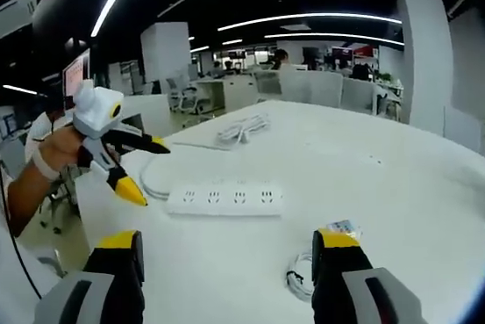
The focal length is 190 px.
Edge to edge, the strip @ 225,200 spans 6 cm.
